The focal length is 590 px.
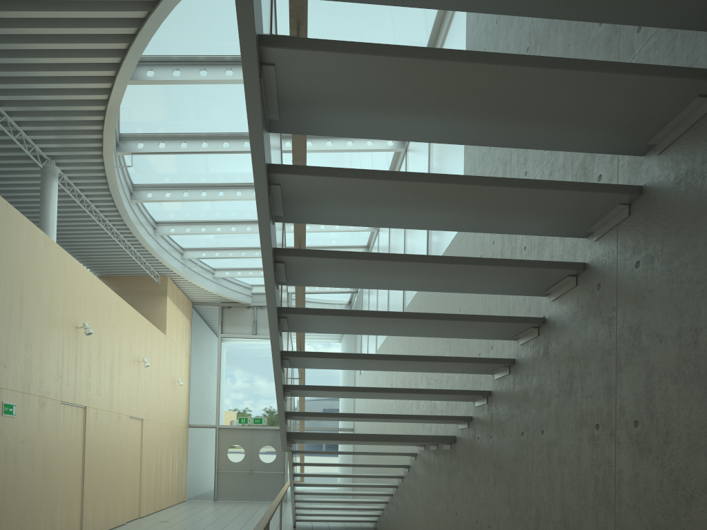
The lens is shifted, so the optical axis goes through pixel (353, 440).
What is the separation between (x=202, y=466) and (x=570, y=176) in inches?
585

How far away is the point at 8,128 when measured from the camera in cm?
707

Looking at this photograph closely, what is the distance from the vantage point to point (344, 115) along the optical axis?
2.15 meters

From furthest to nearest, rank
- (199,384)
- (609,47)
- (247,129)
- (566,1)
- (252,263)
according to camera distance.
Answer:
(199,384) → (252,263) → (247,129) → (609,47) → (566,1)

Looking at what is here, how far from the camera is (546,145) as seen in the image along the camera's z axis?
2.32 m

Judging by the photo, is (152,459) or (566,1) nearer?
(566,1)

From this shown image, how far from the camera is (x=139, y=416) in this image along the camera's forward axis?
11.7 metres

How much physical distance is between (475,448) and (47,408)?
5766 millimetres

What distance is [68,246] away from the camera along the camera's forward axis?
11.5 metres

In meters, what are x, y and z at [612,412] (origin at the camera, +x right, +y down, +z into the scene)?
(1.14, -0.12, 2.59)

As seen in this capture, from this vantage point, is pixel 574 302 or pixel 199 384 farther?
pixel 199 384

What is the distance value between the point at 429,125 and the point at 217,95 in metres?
6.48

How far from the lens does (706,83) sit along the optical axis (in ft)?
6.31

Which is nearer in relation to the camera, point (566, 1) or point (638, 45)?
point (566, 1)

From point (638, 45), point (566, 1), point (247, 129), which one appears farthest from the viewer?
point (247, 129)

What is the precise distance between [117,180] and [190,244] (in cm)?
449

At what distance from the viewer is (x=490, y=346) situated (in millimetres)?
4341

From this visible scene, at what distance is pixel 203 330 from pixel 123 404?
21.6 feet

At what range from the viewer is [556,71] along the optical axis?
188cm

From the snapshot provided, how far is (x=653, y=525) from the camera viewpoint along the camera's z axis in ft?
7.41

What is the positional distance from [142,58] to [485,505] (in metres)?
6.30

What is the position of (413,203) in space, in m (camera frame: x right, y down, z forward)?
(0.26, -1.02, 2.51)

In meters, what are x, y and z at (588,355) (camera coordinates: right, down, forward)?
(1.13, -0.41, 2.82)
